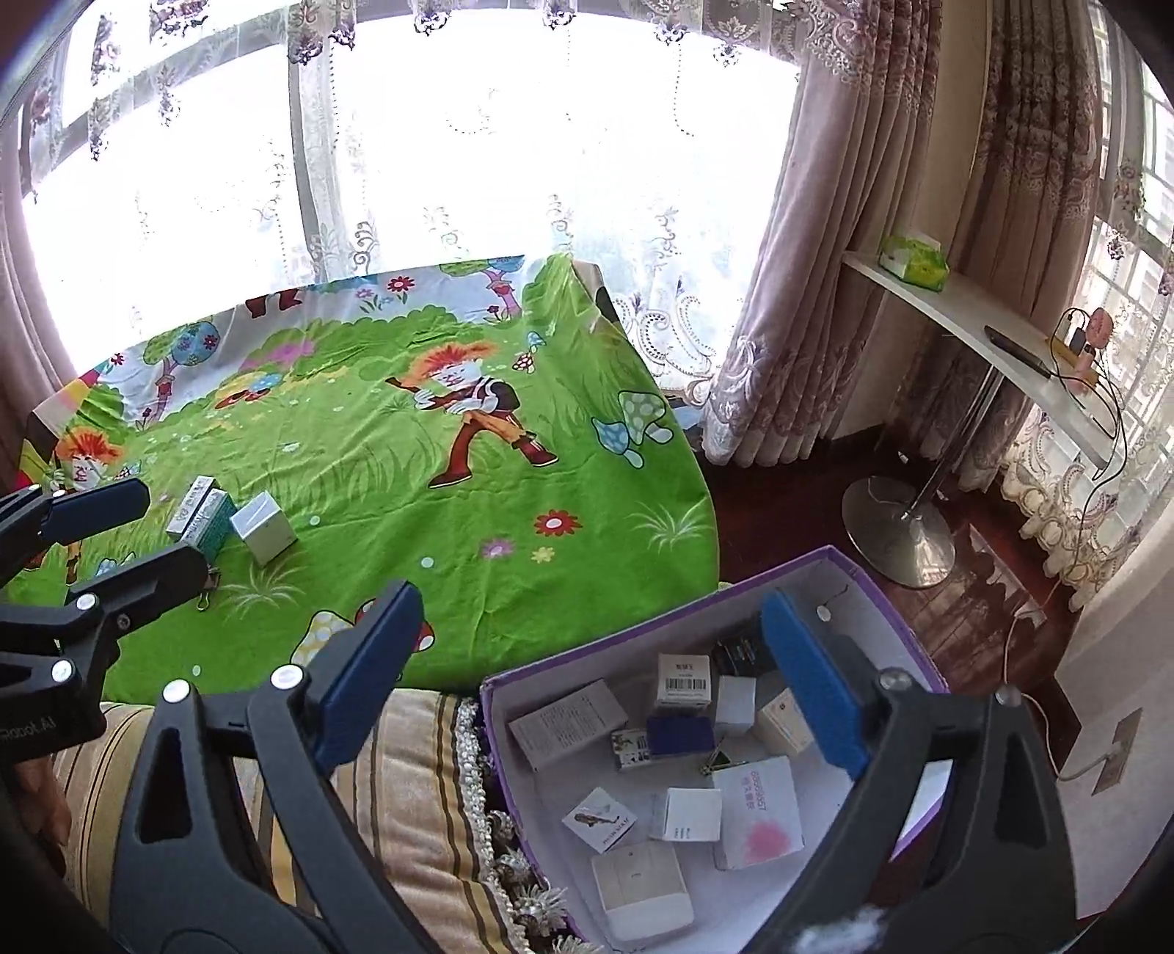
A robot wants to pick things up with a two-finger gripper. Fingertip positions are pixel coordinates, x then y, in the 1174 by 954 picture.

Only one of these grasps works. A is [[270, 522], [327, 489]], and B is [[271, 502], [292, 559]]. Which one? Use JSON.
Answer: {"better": "B", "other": "finger_hits_object"}

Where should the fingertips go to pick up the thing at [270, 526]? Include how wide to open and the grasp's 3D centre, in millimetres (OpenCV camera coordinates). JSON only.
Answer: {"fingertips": [[236, 546], [304, 530]], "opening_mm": 73, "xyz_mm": [-278, 70, 308]}

